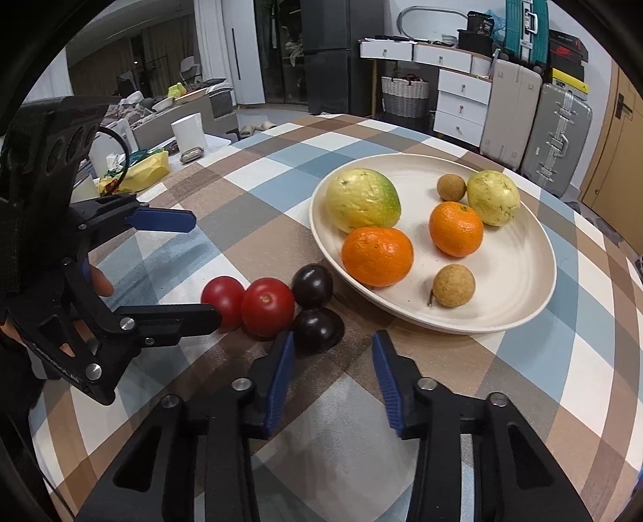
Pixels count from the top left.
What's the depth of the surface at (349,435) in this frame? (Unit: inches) 3.7 inches
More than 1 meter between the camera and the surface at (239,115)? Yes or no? Yes
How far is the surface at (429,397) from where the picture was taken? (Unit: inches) 2.7 inches
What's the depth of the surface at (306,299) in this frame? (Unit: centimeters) 12.9 centimeters
